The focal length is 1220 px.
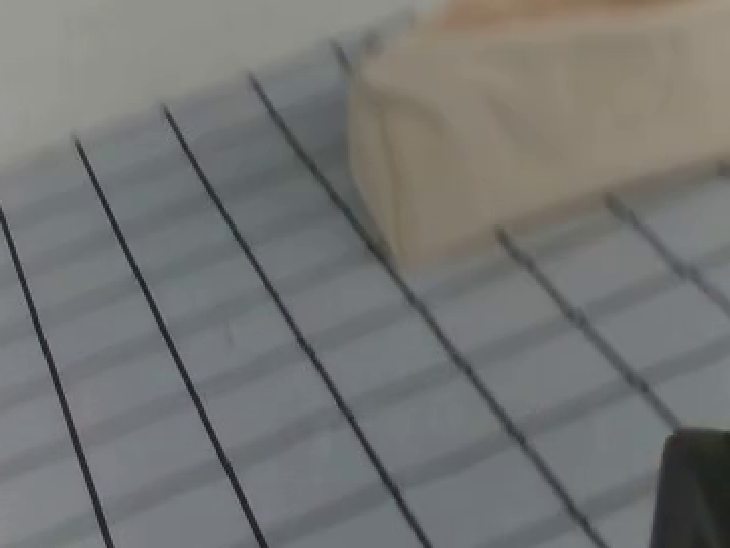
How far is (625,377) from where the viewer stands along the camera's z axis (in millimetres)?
473

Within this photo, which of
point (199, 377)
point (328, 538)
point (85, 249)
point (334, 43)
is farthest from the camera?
point (334, 43)

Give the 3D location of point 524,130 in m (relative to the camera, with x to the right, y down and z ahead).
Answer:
(0.062, -0.056, 0.480)

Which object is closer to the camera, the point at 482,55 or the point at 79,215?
the point at 482,55

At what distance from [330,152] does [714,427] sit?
24.1 centimetres

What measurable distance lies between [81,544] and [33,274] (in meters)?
0.17

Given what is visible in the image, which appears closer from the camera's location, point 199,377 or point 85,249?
point 199,377

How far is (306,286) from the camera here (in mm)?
537

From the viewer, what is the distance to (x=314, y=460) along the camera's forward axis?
1.521 ft

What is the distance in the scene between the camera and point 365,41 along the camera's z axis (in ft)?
2.20

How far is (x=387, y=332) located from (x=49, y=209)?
20.5cm

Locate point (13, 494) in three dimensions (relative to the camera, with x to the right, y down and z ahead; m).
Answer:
(-0.137, 0.086, 0.473)

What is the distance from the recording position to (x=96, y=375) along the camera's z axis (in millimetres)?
515

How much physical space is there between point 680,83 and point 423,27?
0.10m

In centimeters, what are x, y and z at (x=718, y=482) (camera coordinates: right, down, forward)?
(2.8, 1.7, 10.2)

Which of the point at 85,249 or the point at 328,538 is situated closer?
the point at 328,538

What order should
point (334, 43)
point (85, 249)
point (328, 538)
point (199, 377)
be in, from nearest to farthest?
point (328, 538) < point (199, 377) < point (85, 249) < point (334, 43)

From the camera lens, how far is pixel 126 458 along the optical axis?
47.9cm

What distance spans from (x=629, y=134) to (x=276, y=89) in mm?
230

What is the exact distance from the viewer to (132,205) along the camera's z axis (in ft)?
1.97

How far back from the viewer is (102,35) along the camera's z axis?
23.89 inches

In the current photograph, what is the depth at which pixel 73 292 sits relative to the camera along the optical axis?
1.834 feet
